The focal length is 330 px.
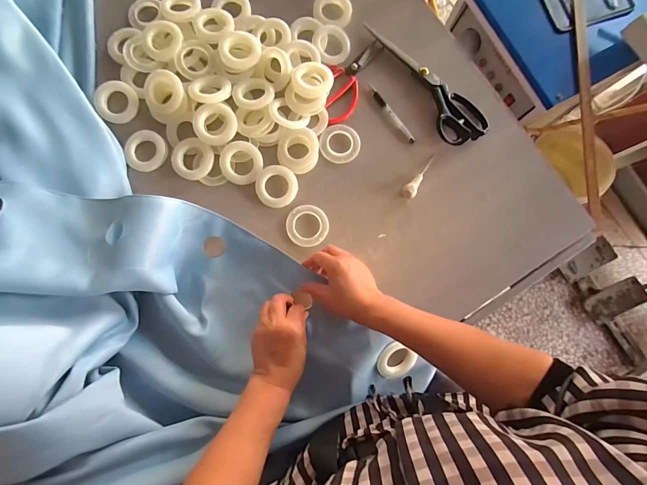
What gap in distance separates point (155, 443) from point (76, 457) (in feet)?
0.27

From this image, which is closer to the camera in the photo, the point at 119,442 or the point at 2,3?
the point at 119,442

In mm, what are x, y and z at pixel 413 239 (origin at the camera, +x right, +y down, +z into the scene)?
(156, -5, 568)

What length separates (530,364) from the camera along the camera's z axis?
0.34 metres

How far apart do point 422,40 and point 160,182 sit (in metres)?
0.55

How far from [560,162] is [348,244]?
4.097 feet

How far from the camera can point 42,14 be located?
0.57 m

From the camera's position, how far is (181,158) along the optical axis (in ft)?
1.81

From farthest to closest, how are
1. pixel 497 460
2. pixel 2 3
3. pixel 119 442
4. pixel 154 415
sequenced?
pixel 2 3, pixel 154 415, pixel 119 442, pixel 497 460

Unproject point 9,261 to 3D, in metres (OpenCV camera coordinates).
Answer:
(-0.396, 0.024, 0.413)

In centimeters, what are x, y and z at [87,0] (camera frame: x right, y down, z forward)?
(-43.4, -44.6, 60.3)

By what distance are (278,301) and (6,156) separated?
17.72 inches

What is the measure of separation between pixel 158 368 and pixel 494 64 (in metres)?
1.04

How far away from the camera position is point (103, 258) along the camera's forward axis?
444 mm

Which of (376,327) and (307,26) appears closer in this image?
(376,327)

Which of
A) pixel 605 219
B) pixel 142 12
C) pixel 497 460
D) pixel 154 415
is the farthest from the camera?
pixel 605 219

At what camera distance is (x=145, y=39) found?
568 millimetres

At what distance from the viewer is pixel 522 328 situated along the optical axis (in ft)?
4.48

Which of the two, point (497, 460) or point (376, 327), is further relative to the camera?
point (376, 327)

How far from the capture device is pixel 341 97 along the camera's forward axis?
0.58 meters

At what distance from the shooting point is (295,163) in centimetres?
55.3

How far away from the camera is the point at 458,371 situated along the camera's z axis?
0.37m

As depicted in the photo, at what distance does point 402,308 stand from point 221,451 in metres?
0.26
